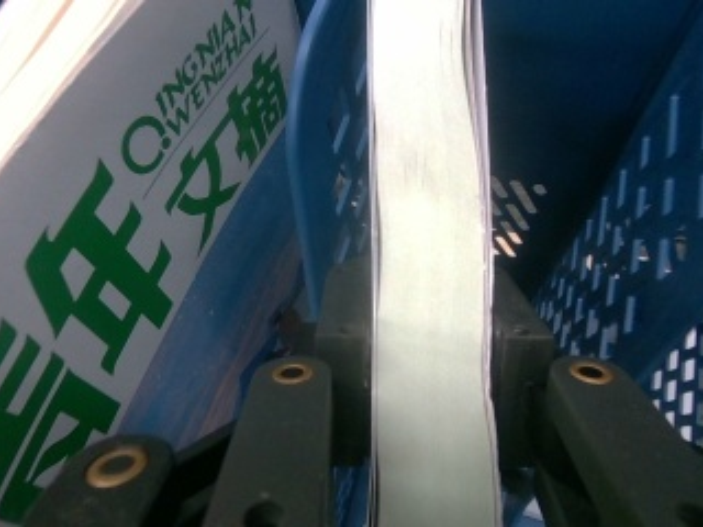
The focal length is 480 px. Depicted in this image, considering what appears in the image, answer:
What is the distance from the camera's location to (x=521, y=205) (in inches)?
9.33

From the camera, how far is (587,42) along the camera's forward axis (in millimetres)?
145

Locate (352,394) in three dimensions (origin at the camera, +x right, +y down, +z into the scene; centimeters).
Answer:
(0.0, 2.1, 7.8)

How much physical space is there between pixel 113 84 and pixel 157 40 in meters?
0.016

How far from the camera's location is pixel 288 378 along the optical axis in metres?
0.073

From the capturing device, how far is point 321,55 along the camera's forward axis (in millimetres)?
90

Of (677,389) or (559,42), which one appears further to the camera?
(677,389)

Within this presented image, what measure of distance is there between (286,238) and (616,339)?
0.145 metres

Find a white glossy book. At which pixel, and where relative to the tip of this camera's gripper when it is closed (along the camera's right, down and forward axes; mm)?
[69,240], offset (-79, -12, 2)

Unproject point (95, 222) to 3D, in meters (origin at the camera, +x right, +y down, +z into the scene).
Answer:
(-0.063, -0.010, 0.120)

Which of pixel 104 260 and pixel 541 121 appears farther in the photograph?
pixel 541 121

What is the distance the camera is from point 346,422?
0.257 feet

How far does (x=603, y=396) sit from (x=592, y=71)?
128 mm

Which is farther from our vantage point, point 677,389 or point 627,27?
point 677,389

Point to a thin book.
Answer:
[429, 220]

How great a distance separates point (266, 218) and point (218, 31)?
0.079 m

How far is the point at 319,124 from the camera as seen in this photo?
0.084m

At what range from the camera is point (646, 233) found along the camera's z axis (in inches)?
4.95

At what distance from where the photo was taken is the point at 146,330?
0.148m
